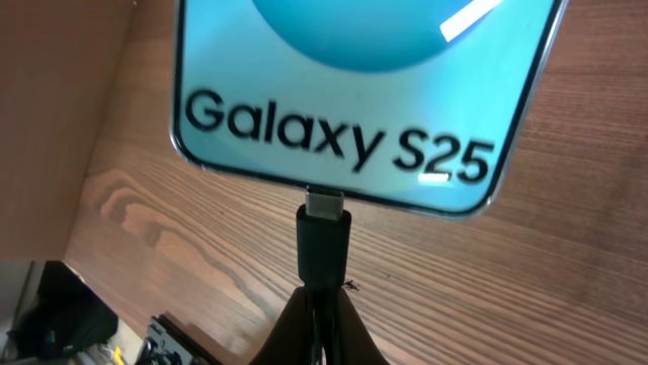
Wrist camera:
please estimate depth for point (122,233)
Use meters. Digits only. 0.604
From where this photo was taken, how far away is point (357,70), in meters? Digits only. 0.061
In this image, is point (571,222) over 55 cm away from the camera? No.
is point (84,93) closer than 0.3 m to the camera No.
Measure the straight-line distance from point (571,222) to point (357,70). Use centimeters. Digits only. 27.8
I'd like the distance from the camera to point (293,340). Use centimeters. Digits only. 6.3
